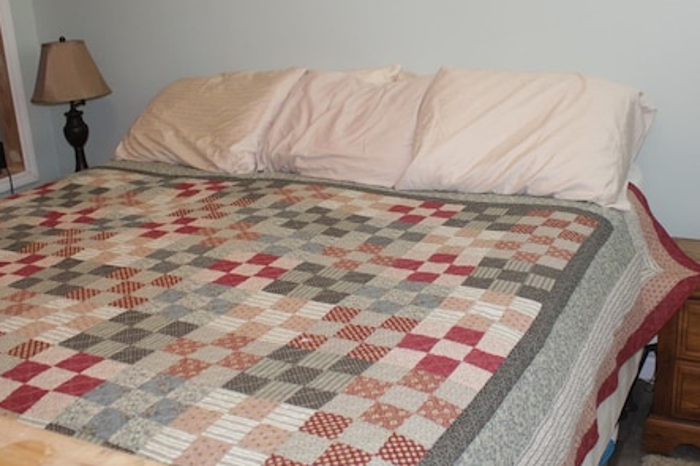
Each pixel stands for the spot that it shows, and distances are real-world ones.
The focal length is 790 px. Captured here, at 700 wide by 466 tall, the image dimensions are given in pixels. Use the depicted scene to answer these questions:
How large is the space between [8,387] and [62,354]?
11 centimetres

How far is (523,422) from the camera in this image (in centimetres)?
128

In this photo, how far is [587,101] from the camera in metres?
2.19

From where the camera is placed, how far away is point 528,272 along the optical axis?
1.64 m

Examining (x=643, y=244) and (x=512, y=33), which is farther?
(x=512, y=33)

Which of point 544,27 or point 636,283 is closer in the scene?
point 636,283

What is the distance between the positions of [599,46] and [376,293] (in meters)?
1.27

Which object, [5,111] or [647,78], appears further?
[5,111]

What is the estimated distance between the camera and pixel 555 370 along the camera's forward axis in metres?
1.43

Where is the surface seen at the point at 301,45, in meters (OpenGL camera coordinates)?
(-0.18, 0.69, -2.90)

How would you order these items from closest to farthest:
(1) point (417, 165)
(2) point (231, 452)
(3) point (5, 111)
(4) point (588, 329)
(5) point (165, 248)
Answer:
(2) point (231, 452) → (4) point (588, 329) → (5) point (165, 248) → (1) point (417, 165) → (3) point (5, 111)

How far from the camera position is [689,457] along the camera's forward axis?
219 cm

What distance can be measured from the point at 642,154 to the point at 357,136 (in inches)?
35.1

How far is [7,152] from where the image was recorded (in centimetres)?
362

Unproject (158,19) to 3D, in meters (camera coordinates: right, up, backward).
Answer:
(-0.76, 0.85, -3.21)

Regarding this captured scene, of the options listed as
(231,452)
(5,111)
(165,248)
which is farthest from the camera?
(5,111)

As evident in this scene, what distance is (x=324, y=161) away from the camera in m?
2.46

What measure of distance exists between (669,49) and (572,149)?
0.50 metres

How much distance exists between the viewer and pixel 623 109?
219 cm

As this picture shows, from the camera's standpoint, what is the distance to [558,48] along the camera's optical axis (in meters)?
2.44

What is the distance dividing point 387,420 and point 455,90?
142cm

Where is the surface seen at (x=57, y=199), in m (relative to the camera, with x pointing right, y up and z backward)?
(-0.86, 0.10, -2.41)

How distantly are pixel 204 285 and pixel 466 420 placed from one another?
72 cm
